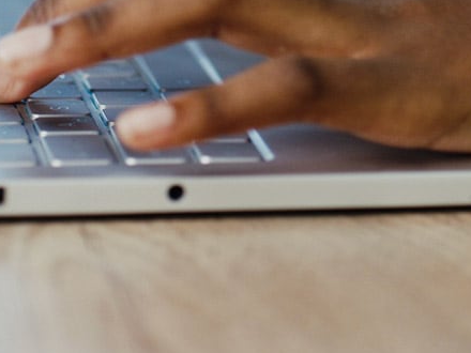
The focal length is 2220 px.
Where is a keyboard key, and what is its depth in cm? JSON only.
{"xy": [154, 156], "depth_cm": 50.3}
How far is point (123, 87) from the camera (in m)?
0.546
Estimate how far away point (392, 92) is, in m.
0.504
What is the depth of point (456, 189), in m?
0.505
